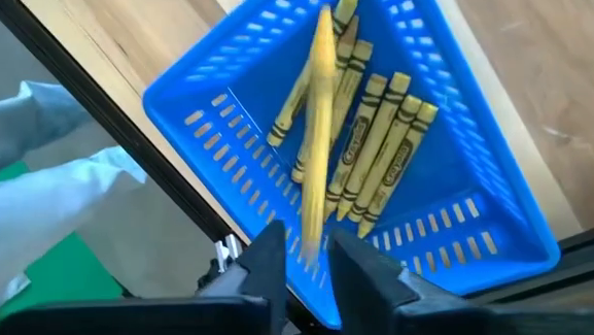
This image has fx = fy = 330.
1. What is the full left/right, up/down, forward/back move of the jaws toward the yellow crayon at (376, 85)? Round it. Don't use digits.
right four centimetres, up four centimetres and forward seven centimetres
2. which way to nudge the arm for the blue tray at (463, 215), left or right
right
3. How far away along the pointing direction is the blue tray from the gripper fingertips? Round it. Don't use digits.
six centimetres
